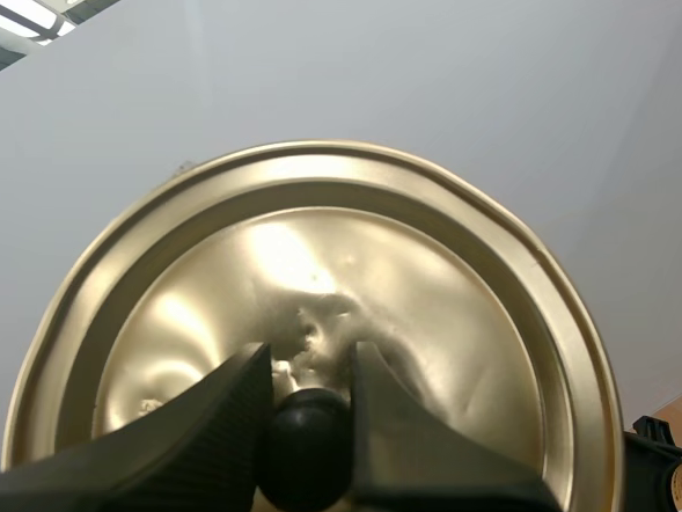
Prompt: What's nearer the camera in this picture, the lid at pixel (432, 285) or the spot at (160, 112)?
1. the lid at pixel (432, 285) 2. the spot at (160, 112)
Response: 1

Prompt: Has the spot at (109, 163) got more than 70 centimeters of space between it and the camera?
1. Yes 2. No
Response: 2

